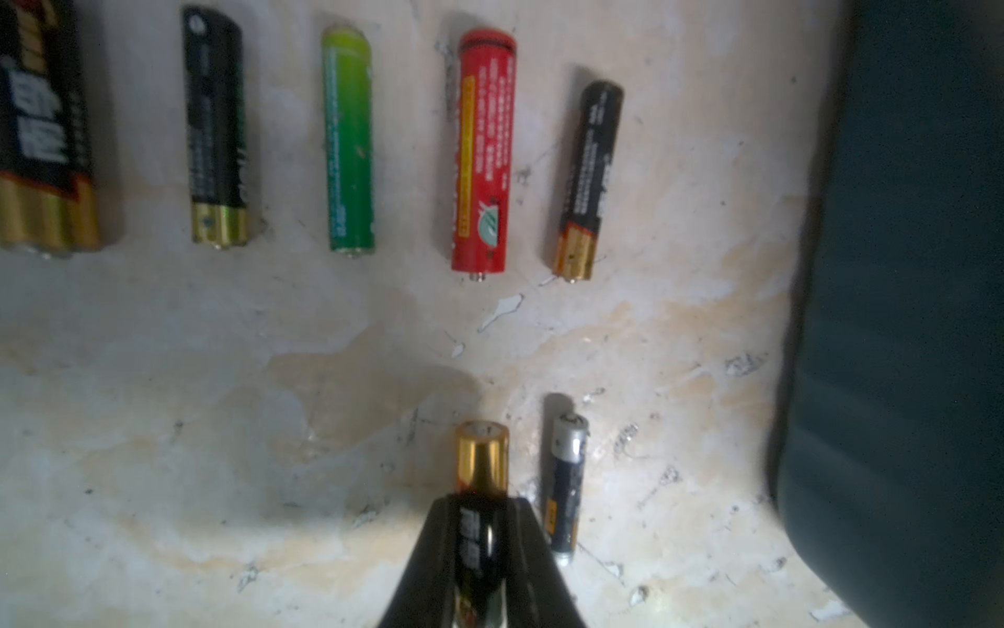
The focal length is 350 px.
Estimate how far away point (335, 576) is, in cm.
10.5
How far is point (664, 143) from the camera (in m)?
0.094
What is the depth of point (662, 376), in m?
0.108
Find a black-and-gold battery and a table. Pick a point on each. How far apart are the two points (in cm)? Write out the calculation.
Black-and-gold battery: at (480, 457), depth ≈ 8.2 cm
Table: at (218, 435), depth ≈ 9.3 cm
Gap across the image ≈ 7.0 cm
Depth gap = 9.3 - 8.2 = 1.1 cm
Total distance = √(gap across the image² + depth gap²) = √(7.0² + 1.1²) = 7.1 cm
